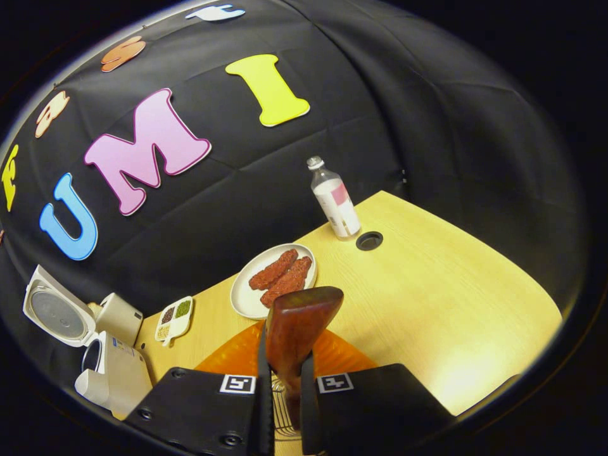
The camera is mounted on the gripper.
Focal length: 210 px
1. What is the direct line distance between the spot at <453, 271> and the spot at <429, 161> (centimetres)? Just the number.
55.0
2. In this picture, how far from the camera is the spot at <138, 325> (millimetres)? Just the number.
445
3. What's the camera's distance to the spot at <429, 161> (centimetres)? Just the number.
60.3
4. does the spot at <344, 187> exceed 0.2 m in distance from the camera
yes
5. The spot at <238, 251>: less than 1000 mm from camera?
yes
